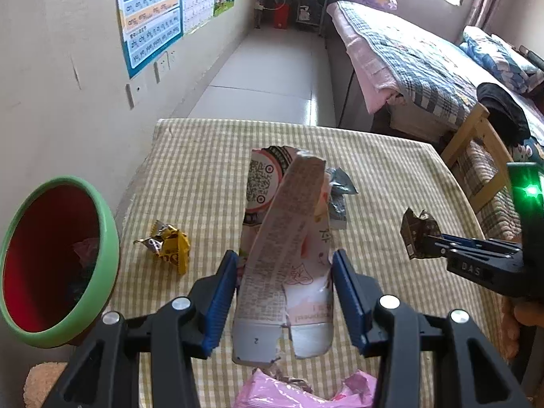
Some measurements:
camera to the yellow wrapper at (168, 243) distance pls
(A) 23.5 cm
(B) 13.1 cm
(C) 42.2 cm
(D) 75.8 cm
A
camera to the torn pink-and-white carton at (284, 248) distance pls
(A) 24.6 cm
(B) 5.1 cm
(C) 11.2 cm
C
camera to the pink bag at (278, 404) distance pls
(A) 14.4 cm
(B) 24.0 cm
A
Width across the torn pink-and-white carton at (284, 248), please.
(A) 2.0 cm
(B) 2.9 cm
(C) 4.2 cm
C
